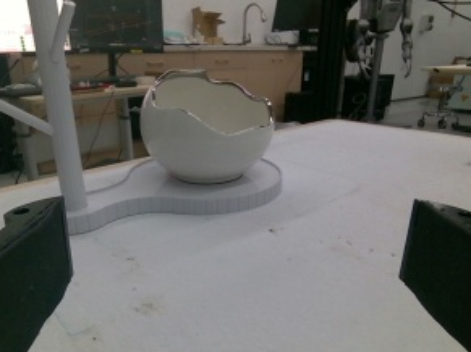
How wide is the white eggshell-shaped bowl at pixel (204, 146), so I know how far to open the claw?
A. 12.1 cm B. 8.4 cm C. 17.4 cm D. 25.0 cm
A

